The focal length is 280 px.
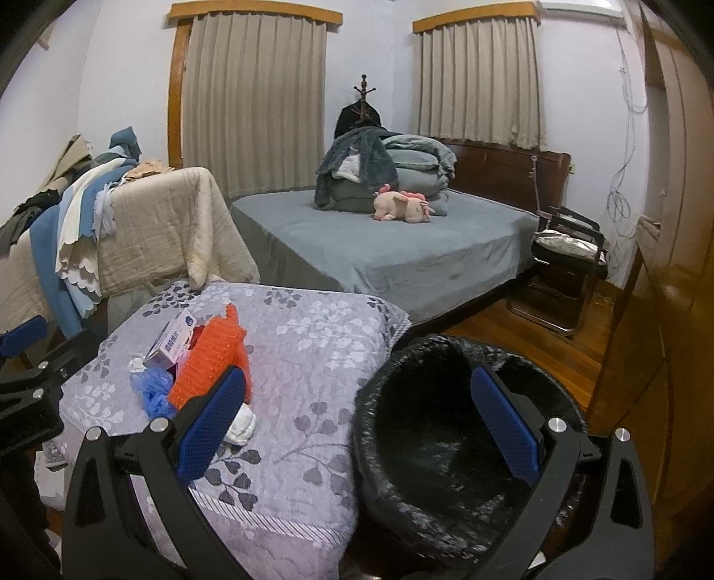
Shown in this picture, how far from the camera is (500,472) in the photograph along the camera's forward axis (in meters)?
0.33

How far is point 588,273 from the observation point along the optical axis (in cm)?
104.5

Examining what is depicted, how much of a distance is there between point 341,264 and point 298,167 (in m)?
2.19

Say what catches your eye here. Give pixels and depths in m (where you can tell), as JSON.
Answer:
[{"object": "net", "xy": [210, 362]}, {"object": "black liner", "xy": [446, 451], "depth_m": 0.410}]

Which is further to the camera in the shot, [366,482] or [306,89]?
[306,89]

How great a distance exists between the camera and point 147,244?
21.82 inches

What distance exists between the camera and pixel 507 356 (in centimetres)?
39.2

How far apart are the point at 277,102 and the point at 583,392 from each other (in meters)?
3.21

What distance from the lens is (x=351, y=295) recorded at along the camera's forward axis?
0.59m

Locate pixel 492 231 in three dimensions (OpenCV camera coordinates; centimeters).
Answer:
(72.3, -33.3, 133.3)

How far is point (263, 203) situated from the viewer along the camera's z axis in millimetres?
1762

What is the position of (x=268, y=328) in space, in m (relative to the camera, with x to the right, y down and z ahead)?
(-0.169, 0.066, 0.492)

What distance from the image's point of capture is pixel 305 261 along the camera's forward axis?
971 mm

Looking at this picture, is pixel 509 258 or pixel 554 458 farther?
pixel 509 258

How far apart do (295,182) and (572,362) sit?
2816 mm

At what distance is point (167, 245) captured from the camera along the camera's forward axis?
1.964 feet

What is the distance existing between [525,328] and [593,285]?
0.48 meters

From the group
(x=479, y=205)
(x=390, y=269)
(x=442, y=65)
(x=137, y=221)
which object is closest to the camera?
(x=137, y=221)
